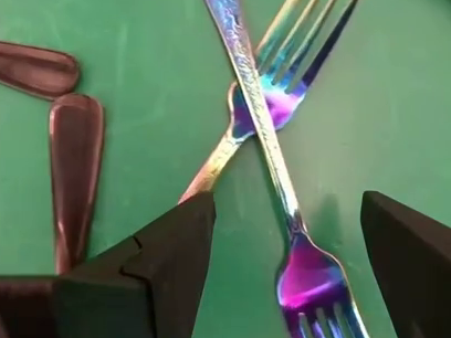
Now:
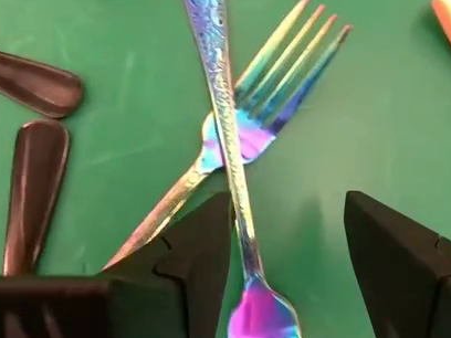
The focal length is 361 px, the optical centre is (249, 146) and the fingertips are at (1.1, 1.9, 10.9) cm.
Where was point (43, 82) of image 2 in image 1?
[39, 66]
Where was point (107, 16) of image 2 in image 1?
out of view
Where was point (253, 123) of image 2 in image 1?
[278, 87]
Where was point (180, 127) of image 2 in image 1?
[193, 99]
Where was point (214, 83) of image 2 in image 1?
[234, 49]
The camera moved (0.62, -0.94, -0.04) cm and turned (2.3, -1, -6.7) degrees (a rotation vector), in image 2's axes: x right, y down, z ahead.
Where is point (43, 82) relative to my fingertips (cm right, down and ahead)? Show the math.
In image 1: (39, 66)
Lens distortion: small
Corrected for the turn = (39, 66) rotated by (-2.3, 1, 6.7) degrees = (59, 59)
Disparity in y = 59 - 82 = -23 px
Pixels from centre = 59 - 146 = -87 px
Depth = (focal length * move down - pixels from centre * move ahead) / disparity = (361 * (-0.94) - (-87) * (-0.04)) / (-23) = (-339.34 - 3.48) / (-23) = -342.82 / (-23) = 14.9 cm
Right of the camera = (x - centre x) * depth / focal length = (43 - 249) * 14.9 / 361 = -8.5 cm
Down from the camera = (y - centre y) * depth / focal length = (82 - 146) * 14.9 / 361 = -2.6 cm
Offset = (right, down, depth) - fingertips = (-8.5, -2.6, 14.9) - (1.1, 1.9, 10.9) = (-9.6, -4.5, 4.0) cm
Would the fingertips close on that exact spot? no
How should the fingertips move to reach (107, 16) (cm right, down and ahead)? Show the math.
In image 1: out of view, so can't triangulate
Estimated depth ~ 15.2 cm
Right of the camera = (x - centre x) * depth / focal length = (107 - 249) * 15.2 / 361 = -6.0 cm
Down from the camera = (y - centre y) * depth / focal length = (16 - 146) * 15.2 / 361 = -5.5 cm
Offset = (right, down, depth) - fingertips = (-6.0, -5.5, 15.2) - (1.1, 1.9, 10.9) = (-7.1, -7.4, 4.3) cm
Would the fingertips close on that exact spot? no
